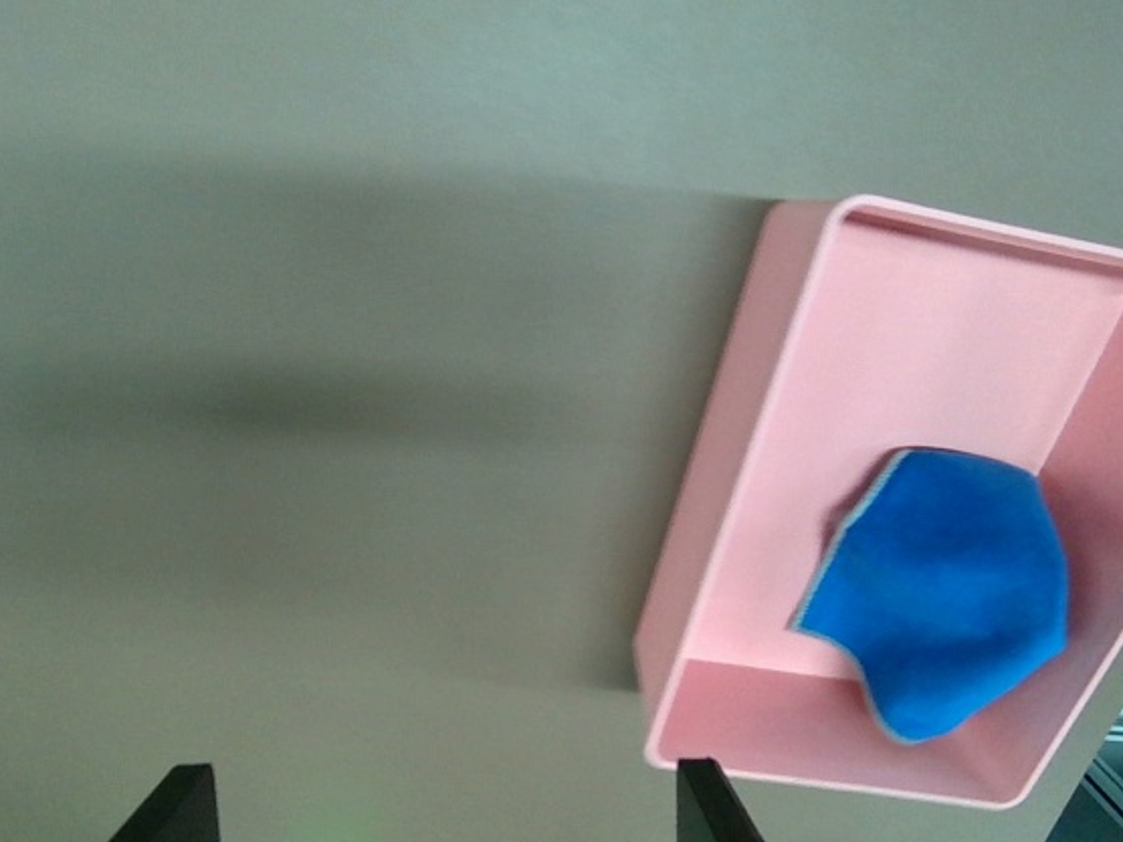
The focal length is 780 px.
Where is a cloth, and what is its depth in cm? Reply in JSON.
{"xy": [952, 586], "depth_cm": 45.9}
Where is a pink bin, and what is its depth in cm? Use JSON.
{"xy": [740, 608], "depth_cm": 53.1}
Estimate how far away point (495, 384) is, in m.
0.46
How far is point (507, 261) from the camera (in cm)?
43.1
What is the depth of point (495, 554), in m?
0.51
